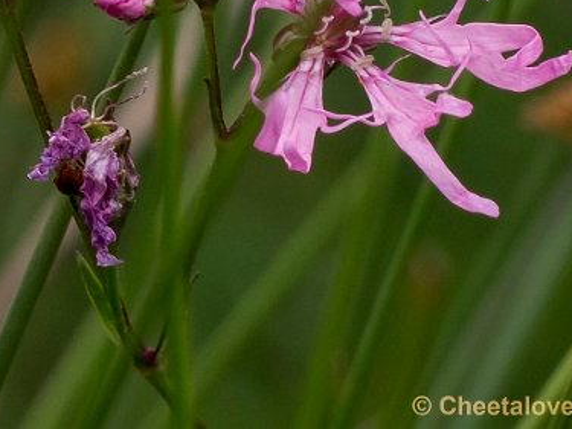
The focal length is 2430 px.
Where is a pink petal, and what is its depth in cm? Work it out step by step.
Pixel: (484, 51)
Edges: (389, 31), (569, 69)
Apparent size = √((569 - 389)² + (69 - 31)²) = 184 px
True size ≈ 2.2 cm
Distance = focal length × true size / apparent size = 2430 × 2.2 / 184 = 29.1 cm
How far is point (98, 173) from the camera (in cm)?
29.0
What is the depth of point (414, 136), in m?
0.294
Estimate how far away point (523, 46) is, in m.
0.293
